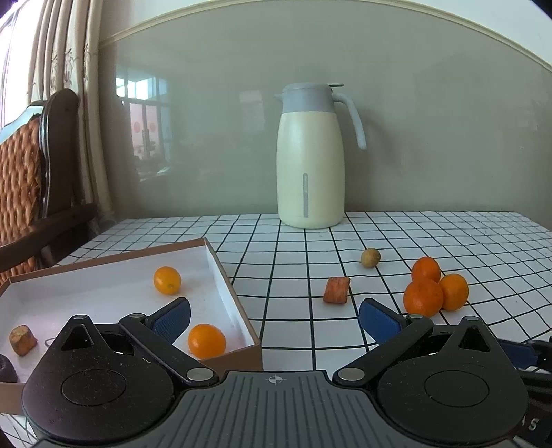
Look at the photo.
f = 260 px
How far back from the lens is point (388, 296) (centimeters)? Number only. 26.6
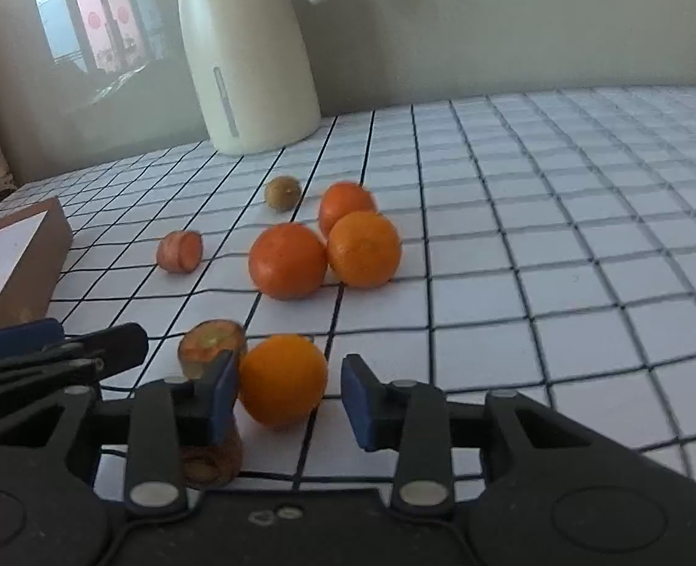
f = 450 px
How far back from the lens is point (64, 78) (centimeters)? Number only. 56.6
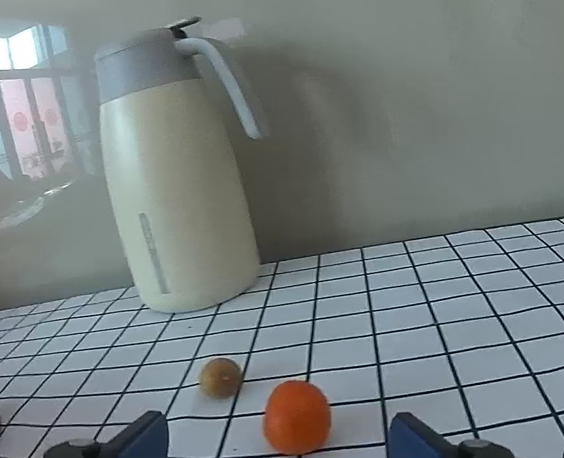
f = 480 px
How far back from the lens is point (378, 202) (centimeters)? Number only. 54.6
